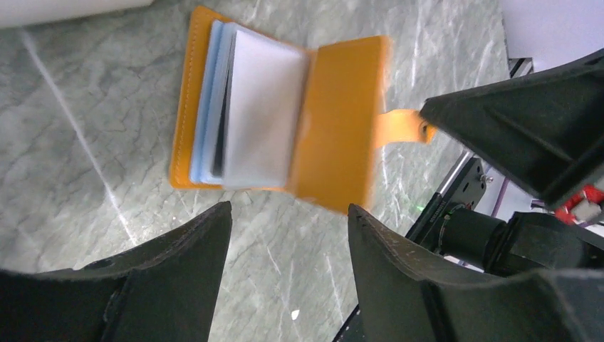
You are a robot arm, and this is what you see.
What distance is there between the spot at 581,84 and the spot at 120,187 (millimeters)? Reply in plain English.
A string stretched from the spot at 581,84 to the spot at 120,187 would measure 237 mm.
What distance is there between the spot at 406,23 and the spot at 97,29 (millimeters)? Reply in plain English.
A string stretched from the spot at 406,23 to the spot at 97,29 would measure 245 mm.
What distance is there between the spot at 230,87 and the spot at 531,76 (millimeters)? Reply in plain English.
A string stretched from the spot at 230,87 to the spot at 531,76 would measure 159 mm.
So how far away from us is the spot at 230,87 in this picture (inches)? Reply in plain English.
Looking through the camera, the spot at 230,87 is about 6.9 in away.
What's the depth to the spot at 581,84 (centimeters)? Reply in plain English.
The depth of the spot at 581,84 is 14.1 cm.
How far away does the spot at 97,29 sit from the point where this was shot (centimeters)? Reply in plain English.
The distance from the camera to the spot at 97,29 is 14.9 cm.
